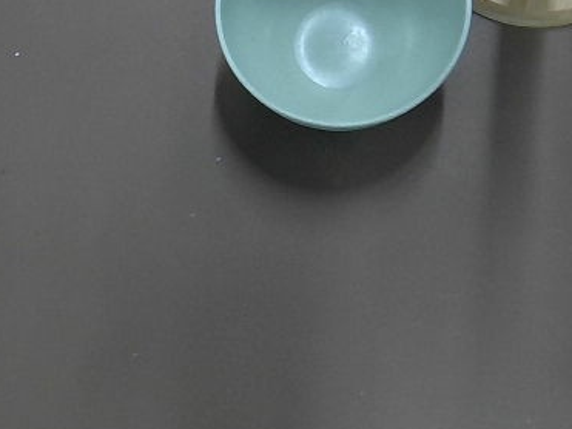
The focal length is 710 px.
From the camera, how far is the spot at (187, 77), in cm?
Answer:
43.4 centimetres
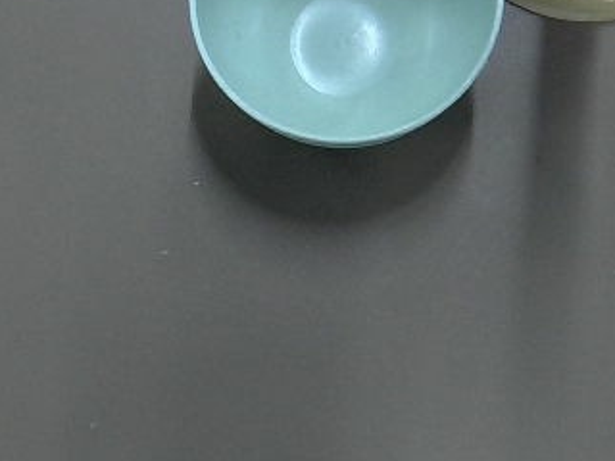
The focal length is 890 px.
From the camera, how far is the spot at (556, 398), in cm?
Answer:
40.1 centimetres
